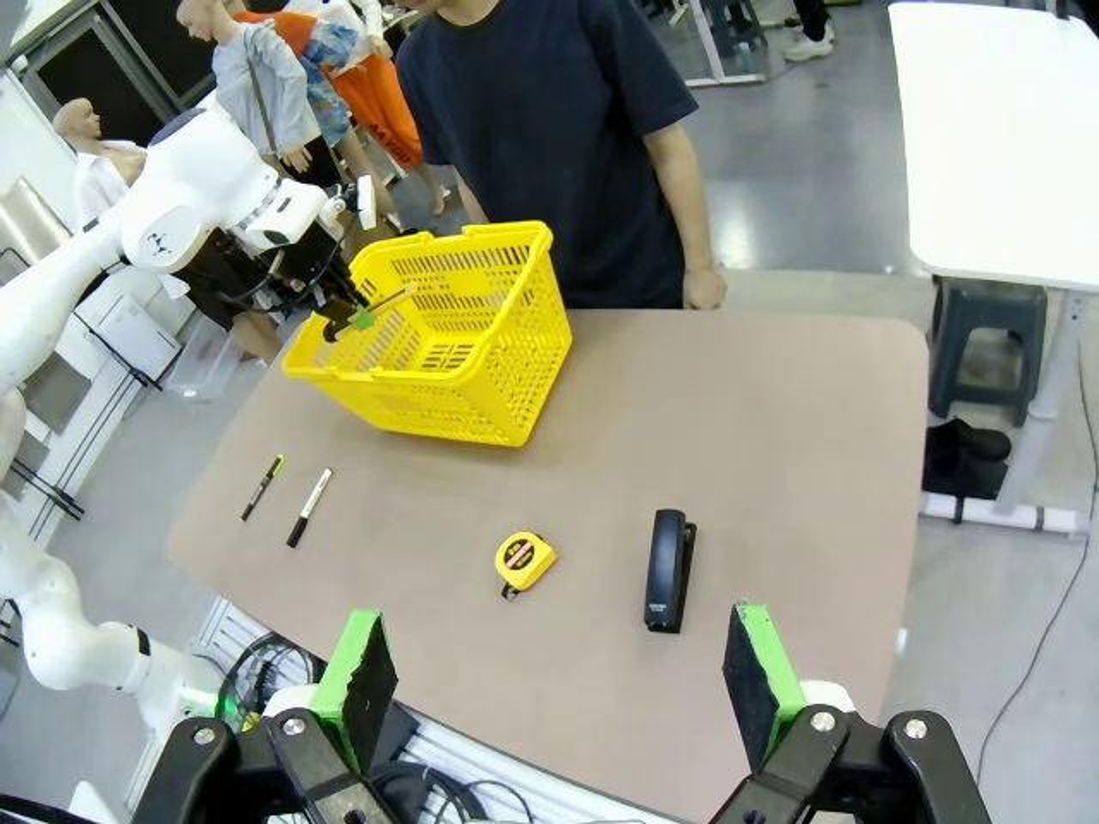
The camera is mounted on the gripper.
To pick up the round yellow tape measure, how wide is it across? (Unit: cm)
Something like 5.9 centimetres.

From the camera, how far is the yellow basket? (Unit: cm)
It's 65.3 centimetres away.

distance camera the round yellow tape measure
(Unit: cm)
67.8 centimetres, roughly.

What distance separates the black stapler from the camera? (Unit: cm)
Roughly 58.7 centimetres from the viewpoint.

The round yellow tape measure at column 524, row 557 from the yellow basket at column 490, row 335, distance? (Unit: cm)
Roughly 24.4 centimetres in a straight line.

